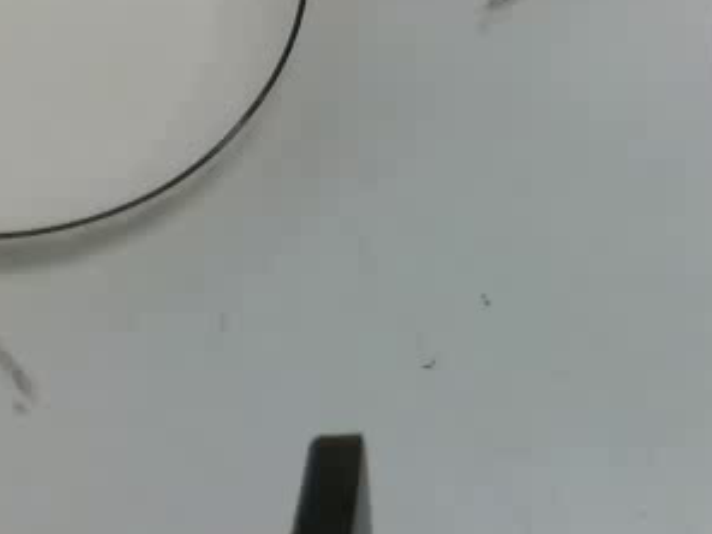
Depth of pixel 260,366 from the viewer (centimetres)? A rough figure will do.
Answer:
Roughly 43 centimetres from the viewpoint.
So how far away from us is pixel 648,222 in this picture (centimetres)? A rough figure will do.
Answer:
44 centimetres from the camera.
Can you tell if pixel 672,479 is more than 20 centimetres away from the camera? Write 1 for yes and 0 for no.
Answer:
1
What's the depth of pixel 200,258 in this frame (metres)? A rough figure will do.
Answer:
Estimated at 0.45 metres.
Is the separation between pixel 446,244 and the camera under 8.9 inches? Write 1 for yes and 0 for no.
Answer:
0
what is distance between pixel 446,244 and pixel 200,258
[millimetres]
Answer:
75 millimetres or so.
